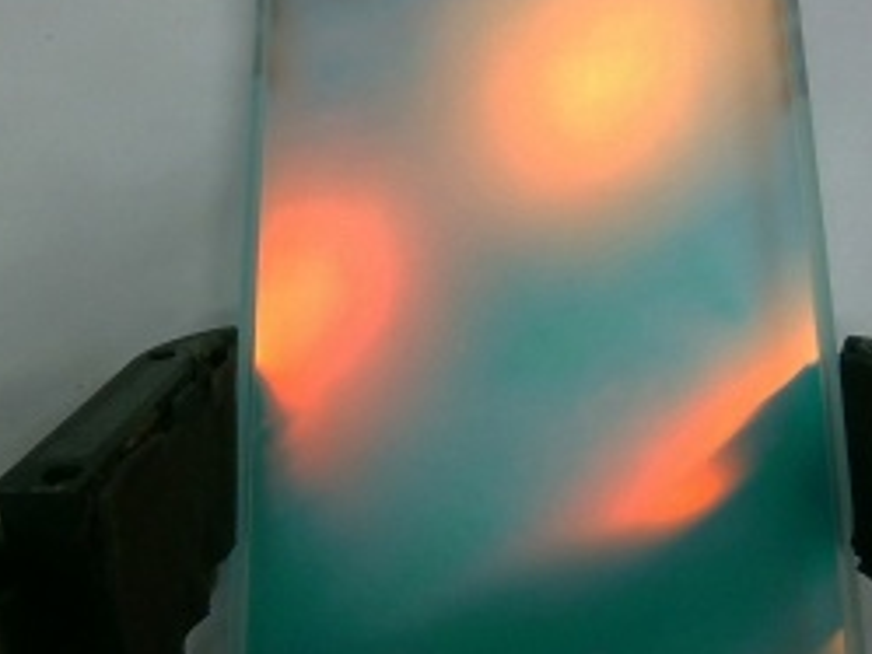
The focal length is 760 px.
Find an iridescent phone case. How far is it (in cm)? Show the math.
Pixel: (544, 578)
Edges: (253, 353), (828, 353)
Size in the image = 828 - 253 = 575 px
Actual size ~ 6.4 cm
Distance from the camera = focal length * actual size / size in the image = 760 * 6.4 / 575 = 8.5 cm
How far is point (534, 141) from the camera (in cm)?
8.8
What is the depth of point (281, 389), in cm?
8.3
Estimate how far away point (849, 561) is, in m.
0.082
